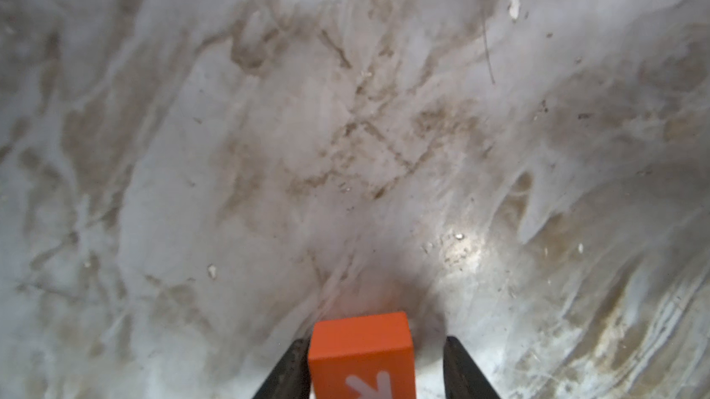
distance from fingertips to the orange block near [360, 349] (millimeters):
18
